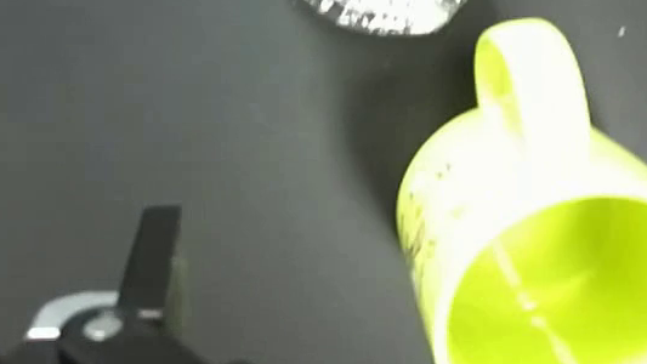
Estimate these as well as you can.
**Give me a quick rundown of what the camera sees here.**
A bright yellow-green mug lies on its side at the right, with its open end towards the bottom right and its handle at the top. Something shiny and silver is cut off by the top edge, and black and silver gripper parts show at the lower left. The surface underneath is plain dark grey.

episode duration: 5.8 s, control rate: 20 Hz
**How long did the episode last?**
5.8 s

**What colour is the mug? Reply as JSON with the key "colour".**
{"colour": "yellow-green"}

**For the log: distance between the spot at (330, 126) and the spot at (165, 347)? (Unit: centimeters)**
About 22.5 centimeters.

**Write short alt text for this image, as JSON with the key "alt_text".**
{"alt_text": "Wrist camera view of a bright mug tipped on its side on a dark surface, with a shiny silver object at the top edge and part of a gripper at lower left."}

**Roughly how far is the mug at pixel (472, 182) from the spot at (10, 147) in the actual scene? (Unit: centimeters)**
It's about 17.4 centimeters.

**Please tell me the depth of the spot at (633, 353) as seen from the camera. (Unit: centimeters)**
I'd say 30.5 centimeters.

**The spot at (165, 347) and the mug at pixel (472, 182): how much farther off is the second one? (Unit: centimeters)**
16.4 centimeters more distance.

